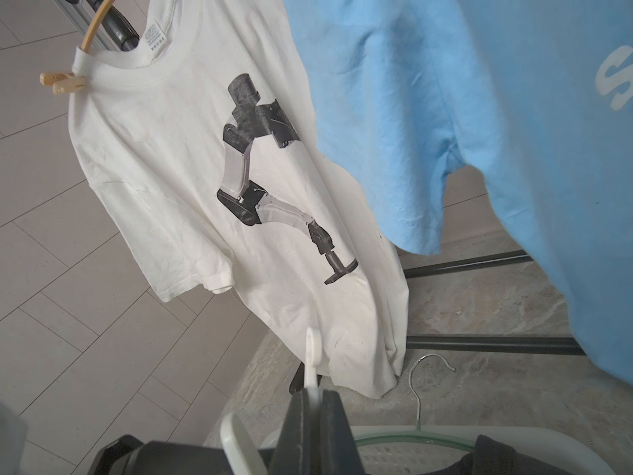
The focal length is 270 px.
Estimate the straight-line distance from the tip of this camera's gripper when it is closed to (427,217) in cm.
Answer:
11.2

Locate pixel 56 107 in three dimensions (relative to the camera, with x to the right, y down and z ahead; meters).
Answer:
(-0.562, -0.261, 0.591)

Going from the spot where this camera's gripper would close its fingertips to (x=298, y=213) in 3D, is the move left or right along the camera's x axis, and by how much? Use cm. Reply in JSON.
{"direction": "left", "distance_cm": 2.8}

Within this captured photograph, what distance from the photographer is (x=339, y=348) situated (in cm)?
47.0

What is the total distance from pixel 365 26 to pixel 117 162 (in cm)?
39.7

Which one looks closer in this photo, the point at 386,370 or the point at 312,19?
the point at 312,19

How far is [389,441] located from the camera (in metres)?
0.256

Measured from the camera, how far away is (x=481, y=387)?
1.125ft

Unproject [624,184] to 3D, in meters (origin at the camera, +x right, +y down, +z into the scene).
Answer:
(0.209, -0.033, 0.183)

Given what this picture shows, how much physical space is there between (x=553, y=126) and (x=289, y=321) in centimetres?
43.2

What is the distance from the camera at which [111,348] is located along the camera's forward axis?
55.9 centimetres

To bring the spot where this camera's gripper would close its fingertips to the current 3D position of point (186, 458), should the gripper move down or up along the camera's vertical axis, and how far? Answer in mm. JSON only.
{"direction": "down", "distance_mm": 40}

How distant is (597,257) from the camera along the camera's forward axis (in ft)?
0.616

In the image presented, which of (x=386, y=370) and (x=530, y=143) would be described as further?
(x=386, y=370)

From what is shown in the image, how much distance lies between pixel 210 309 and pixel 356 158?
0.667m

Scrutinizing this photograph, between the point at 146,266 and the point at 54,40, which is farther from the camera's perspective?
the point at 54,40

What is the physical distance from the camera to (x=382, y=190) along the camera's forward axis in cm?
15.9

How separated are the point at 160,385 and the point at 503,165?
0.743 m

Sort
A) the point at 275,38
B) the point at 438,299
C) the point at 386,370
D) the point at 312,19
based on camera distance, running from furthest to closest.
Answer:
the point at 438,299
the point at 386,370
the point at 275,38
the point at 312,19

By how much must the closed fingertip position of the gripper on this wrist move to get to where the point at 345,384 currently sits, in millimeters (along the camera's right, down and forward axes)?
(51, 188, 368)

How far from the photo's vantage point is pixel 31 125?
0.556m

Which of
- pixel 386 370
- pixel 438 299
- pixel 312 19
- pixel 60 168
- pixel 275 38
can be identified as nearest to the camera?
pixel 312 19

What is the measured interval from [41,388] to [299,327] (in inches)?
19.13

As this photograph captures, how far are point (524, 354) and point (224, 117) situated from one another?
505 mm

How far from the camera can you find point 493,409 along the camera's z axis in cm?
31.7

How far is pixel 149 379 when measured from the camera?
593mm

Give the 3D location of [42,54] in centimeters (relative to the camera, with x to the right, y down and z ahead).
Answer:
(-59.0, -36.7, 59.5)
